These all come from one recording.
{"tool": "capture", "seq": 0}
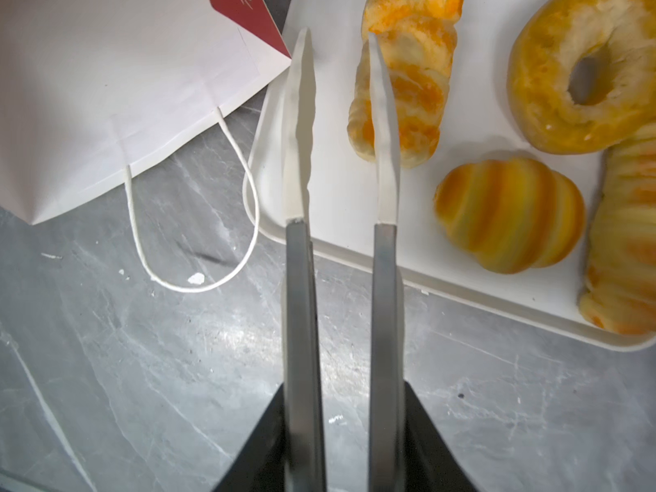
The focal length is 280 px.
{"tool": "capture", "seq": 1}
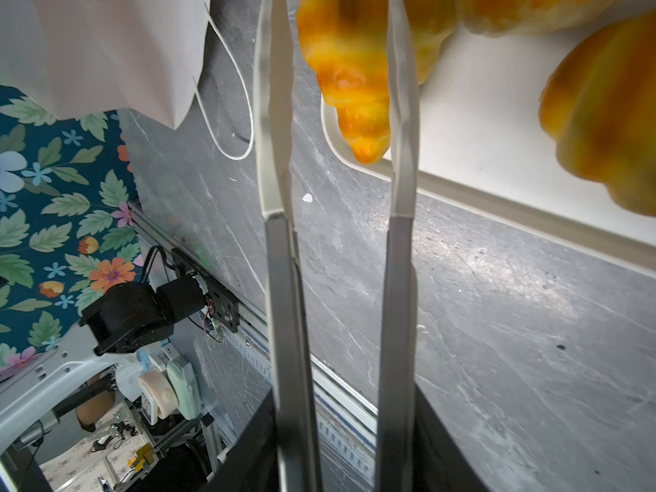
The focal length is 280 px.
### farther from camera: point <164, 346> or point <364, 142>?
point <164, 346>

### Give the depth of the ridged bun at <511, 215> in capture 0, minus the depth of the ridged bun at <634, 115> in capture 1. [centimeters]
6.5

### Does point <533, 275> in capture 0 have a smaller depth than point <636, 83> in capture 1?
Nope.

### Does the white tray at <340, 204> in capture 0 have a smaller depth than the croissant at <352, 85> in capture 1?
Nope.

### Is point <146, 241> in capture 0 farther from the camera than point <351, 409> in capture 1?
Nope.

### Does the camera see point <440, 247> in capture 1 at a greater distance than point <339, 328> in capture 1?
Nope.

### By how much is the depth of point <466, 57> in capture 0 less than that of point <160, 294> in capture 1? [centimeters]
26.0

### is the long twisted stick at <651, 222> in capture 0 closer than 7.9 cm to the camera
Nope.

